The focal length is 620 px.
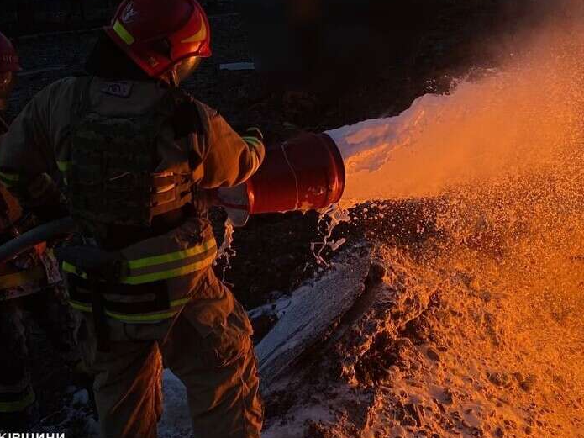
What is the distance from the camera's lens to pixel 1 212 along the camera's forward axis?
3.14 metres

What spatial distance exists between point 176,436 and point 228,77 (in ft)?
24.8

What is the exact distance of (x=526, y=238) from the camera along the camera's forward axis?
4805 mm

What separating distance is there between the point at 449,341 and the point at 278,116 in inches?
178

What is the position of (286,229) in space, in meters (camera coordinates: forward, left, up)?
(4.82, 0.04, -0.08)

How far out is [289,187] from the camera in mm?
2661

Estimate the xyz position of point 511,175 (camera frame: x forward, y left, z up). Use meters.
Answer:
(4.56, -1.62, 0.32)

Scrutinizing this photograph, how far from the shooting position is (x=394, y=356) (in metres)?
3.31

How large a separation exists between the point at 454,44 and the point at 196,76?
170 inches

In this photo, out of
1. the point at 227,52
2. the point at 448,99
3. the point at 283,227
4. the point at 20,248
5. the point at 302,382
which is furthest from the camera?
the point at 227,52

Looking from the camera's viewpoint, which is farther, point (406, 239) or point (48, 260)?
point (406, 239)

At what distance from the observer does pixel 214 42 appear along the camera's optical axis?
12.6 m

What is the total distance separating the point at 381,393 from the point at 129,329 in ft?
4.68

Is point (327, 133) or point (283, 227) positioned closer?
point (327, 133)

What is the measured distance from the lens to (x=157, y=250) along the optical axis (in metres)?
2.11

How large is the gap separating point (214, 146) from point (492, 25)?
24.9 feet

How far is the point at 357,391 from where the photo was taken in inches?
121

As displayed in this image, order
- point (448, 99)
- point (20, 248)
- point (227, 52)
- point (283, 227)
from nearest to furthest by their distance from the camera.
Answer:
point (20, 248) → point (448, 99) → point (283, 227) → point (227, 52)

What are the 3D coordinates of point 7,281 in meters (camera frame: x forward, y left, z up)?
(3.21, 1.48, -0.32)

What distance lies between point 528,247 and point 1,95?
3.82 meters

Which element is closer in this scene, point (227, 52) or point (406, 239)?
point (406, 239)

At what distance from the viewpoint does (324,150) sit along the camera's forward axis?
8.99ft

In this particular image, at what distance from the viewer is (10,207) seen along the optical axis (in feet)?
10.4
